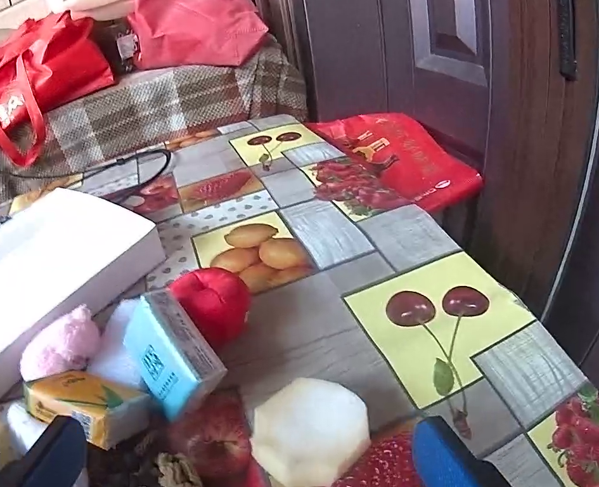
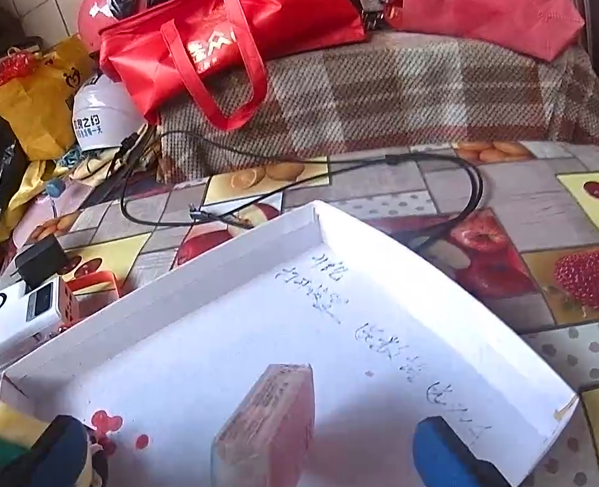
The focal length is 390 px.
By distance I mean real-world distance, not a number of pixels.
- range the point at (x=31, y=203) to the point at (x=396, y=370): 892 millimetres
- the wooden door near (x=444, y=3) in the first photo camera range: 573 millimetres
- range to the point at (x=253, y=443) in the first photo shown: 203 millimetres
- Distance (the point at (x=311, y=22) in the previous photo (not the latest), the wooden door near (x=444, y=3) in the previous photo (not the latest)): 282 millimetres
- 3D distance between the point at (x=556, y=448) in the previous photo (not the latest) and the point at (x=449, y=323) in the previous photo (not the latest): 127 millimetres
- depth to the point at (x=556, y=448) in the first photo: 182 millimetres
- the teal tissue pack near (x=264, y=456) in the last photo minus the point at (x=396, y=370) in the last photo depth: -97 millimetres
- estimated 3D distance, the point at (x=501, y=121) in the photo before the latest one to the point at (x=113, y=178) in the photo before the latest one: 641 millimetres
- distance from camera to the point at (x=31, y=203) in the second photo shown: 766 millimetres
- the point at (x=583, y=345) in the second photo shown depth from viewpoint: 211 millimetres
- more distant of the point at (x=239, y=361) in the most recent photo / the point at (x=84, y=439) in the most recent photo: the point at (x=239, y=361) in the most recent photo
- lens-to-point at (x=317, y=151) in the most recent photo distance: 616 millimetres
